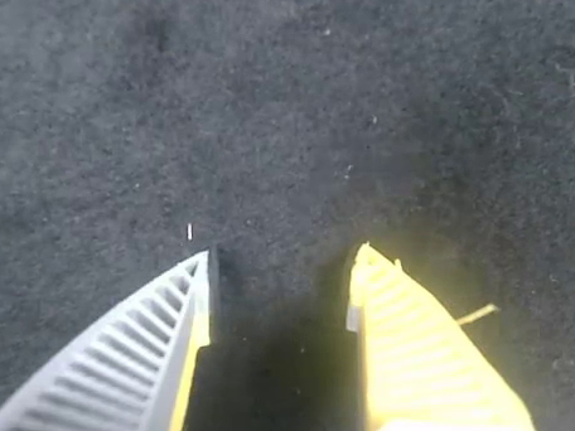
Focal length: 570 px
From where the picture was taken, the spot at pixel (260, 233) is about 12.4 cm away.
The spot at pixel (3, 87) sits 10.8 cm from the camera.
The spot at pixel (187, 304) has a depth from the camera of 10.5 cm.
